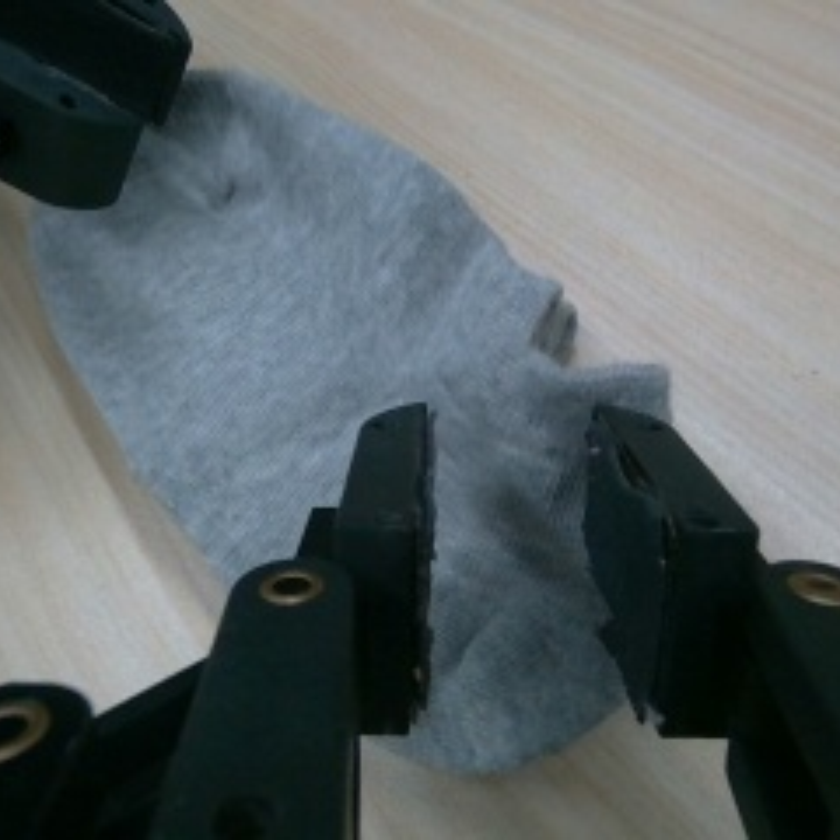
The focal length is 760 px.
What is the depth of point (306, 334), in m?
0.16
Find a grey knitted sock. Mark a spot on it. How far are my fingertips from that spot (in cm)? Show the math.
Where the fingertips would meet: at (503, 463), depth ≈ 11.2 cm
Grey knitted sock: at (292, 292), depth ≈ 16.7 cm
Forward = object depth - fingertip depth = 16.7 - 11.2 = 5.5 cm
Right of the fingertips ≈ -4.2 cm
Down from the fingertips ≈ -3.4 cm
Straight-line distance = sqrt(forward^2 + right^2 + down^2) = sqrt(5.5^2 + (-4.2)^2 + (-3.4)^2) = 7.7 cm
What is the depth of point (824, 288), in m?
0.15
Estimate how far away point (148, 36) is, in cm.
15.1
